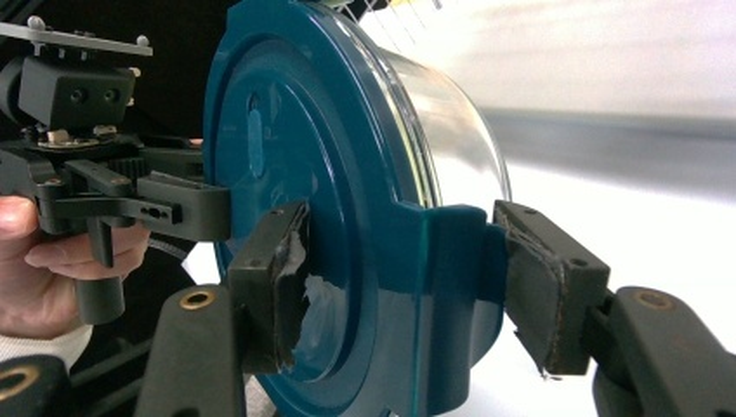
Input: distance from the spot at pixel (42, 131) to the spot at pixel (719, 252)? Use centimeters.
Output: 35.2
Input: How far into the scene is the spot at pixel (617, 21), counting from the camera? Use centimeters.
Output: 29.6
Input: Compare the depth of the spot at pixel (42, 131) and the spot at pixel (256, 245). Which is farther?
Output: spot at pixel (42, 131)
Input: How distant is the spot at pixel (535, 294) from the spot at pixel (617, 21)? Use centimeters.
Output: 31.9
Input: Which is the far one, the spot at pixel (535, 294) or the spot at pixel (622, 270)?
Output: spot at pixel (622, 270)
